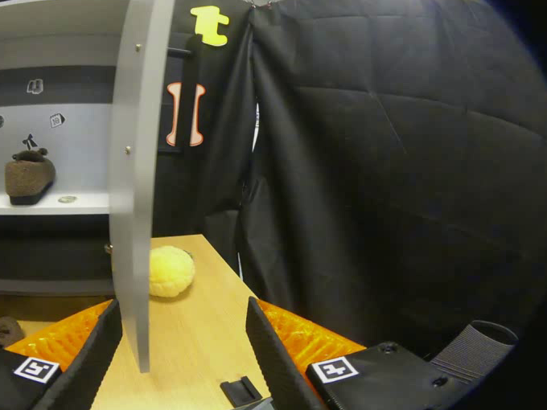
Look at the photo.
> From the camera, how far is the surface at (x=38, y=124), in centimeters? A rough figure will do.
41cm, roughly.
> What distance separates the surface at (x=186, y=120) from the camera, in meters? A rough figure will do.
Roughly 0.93m.
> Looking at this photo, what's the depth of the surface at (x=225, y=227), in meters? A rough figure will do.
The depth is 1.17m.
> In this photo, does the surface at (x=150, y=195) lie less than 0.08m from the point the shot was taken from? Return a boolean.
False
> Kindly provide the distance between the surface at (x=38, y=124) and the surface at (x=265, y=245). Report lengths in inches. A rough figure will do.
I get 39in.
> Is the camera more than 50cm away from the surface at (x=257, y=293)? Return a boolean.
True
